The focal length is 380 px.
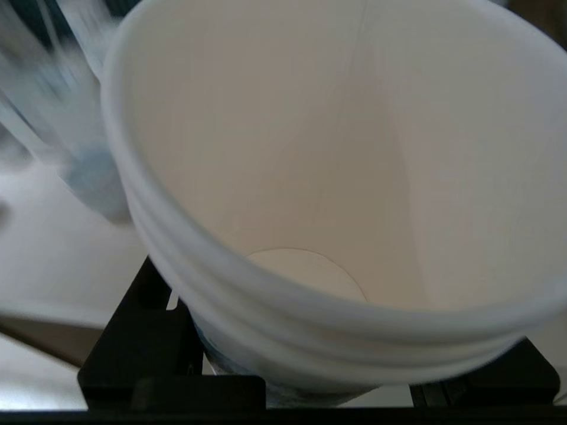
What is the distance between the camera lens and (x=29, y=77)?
57.4 centimetres

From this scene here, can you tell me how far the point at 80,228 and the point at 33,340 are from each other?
1.115ft

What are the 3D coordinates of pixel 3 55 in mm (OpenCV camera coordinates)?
(-415, -234, 549)

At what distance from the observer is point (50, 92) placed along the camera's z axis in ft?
1.75

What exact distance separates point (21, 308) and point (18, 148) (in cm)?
33.0

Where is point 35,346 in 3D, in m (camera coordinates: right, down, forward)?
(-0.472, 0.254, 0.704)

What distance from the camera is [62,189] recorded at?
1.938ft

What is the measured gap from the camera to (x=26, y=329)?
26.86 inches

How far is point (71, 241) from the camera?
1.699ft

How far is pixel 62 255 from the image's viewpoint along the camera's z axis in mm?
505

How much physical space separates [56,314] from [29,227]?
0.582ft

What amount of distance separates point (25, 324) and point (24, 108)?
15.47 inches

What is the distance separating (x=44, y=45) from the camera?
2.023ft

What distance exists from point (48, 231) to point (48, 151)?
0.14 metres

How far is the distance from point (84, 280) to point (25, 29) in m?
0.43

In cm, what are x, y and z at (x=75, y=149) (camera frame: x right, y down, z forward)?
(-32.2, -9.9, 58.1)

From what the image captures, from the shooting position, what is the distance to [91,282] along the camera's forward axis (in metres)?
0.47

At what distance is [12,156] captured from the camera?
25.59 inches
